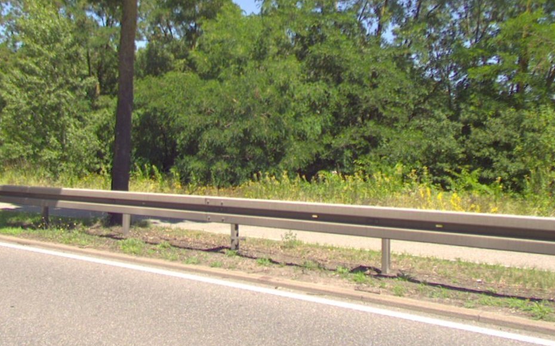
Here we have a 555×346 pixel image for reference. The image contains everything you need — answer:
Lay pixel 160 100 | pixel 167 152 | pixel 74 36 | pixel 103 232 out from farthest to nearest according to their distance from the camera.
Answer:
1. pixel 167 152
2. pixel 74 36
3. pixel 160 100
4. pixel 103 232

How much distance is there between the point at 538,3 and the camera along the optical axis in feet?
58.5

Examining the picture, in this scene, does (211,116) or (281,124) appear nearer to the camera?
(281,124)

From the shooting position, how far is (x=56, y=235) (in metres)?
8.83

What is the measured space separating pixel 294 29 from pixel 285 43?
2.35m

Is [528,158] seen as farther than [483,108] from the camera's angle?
No

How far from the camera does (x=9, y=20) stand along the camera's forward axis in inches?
1047

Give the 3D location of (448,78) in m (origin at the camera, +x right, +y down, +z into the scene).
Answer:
(6.15, -3.39, 22.56)

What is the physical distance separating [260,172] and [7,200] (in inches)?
390

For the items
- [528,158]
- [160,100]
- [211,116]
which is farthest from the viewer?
[160,100]

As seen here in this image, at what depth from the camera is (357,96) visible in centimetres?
2150

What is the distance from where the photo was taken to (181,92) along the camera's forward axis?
1868 centimetres

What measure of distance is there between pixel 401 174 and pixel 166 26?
1596 centimetres

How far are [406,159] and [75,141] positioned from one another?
11887mm

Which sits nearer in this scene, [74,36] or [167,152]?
[74,36]

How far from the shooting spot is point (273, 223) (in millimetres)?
6765

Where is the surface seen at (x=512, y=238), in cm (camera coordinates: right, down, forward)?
(198, 53, 542)

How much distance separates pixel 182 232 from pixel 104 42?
1985cm

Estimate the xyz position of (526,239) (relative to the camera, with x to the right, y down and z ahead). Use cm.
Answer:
(206, 53, 535)

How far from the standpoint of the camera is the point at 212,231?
998 cm

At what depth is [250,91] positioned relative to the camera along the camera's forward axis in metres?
19.1

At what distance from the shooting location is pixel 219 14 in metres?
22.7

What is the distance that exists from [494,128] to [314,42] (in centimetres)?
665
